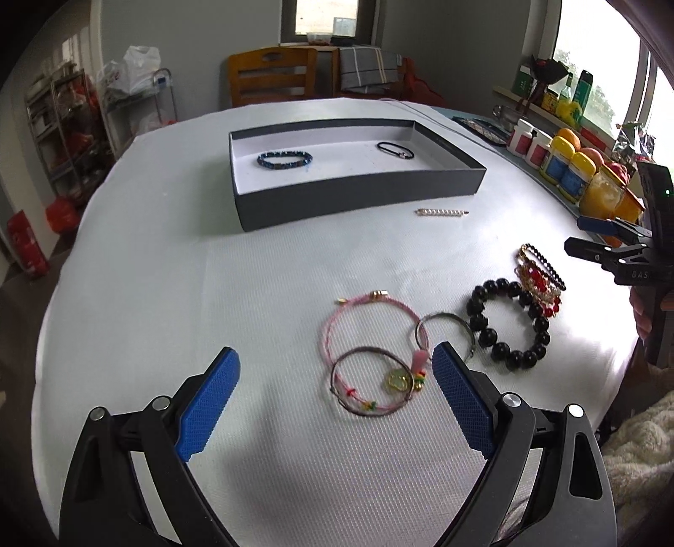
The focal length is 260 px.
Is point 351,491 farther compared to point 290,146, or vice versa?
point 290,146

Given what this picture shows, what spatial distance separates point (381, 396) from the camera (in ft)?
0.46

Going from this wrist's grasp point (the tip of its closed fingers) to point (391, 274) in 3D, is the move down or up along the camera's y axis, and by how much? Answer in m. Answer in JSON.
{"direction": "up", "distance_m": 0.038}

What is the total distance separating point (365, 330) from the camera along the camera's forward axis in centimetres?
16.9

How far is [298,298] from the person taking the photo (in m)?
0.18

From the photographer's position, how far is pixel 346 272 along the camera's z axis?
0.651 ft

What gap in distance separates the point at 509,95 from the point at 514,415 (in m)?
1.25

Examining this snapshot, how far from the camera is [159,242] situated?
20.7 cm

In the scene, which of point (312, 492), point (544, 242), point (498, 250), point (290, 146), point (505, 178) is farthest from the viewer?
point (505, 178)

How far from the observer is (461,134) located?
46.5 centimetres

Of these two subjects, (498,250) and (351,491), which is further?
(498,250)

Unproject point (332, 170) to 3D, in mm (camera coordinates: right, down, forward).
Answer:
(-6, -129, 292)

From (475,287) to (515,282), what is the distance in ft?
0.15

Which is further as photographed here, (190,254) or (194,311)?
(190,254)

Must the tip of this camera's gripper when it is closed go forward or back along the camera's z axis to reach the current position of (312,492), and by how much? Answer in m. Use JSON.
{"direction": "back", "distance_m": 0.027}

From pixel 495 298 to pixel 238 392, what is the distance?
0.21 m

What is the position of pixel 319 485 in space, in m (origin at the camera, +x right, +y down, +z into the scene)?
(-0.009, 0.111, 0.106)

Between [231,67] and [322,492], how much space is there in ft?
4.52

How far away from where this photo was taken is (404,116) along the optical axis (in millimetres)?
492

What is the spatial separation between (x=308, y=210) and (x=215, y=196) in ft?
0.38

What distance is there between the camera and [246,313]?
0.17 meters

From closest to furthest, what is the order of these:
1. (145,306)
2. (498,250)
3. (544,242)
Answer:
(145,306) → (498,250) → (544,242)

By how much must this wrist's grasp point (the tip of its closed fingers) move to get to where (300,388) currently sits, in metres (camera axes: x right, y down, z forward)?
(-0.021, 0.030, 0.012)

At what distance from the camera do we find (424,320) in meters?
0.18

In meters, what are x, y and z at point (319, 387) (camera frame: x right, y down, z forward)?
(-0.011, 0.064, 0.143)

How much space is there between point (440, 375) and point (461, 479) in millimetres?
83

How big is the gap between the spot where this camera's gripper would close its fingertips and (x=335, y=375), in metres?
0.03
